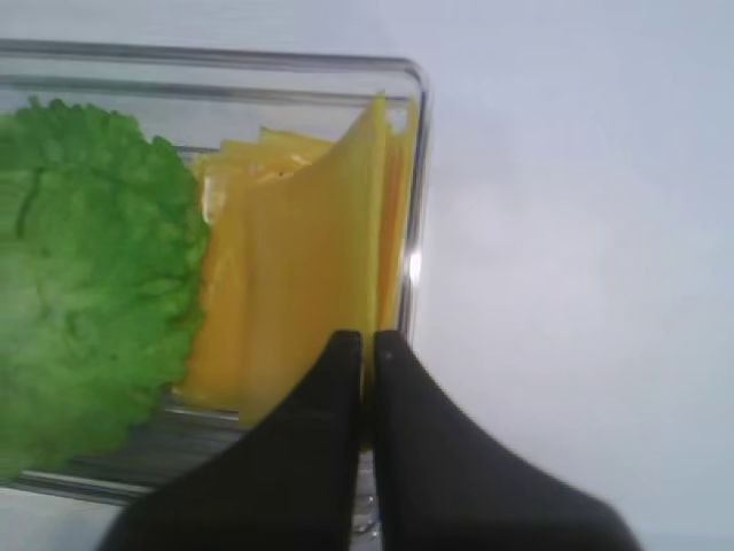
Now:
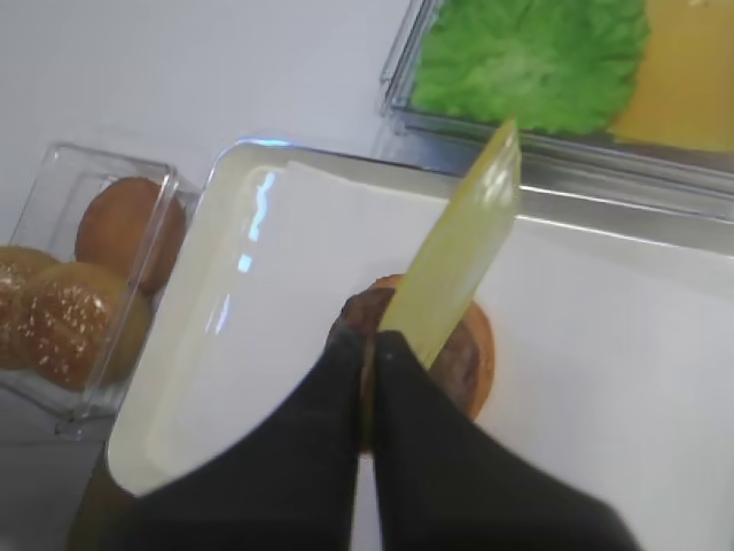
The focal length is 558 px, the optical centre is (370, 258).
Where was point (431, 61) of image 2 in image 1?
out of view
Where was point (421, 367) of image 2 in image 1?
on the gripper
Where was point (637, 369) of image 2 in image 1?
out of view
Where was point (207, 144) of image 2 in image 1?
out of view
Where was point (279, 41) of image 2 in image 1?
out of view
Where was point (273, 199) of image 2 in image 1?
out of view
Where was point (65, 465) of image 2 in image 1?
out of view
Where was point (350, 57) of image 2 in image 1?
out of view
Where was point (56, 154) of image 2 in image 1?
out of view
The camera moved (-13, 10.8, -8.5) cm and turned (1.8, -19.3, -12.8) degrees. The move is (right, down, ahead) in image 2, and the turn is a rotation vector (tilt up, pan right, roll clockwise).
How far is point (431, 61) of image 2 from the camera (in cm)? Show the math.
Match in image 1: out of view, so can't triangulate
Depth: about 31.2 cm
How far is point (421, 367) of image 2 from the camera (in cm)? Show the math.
Match in image 1: it moves with the camera, so can't triangulate
Depth: about 9.9 cm
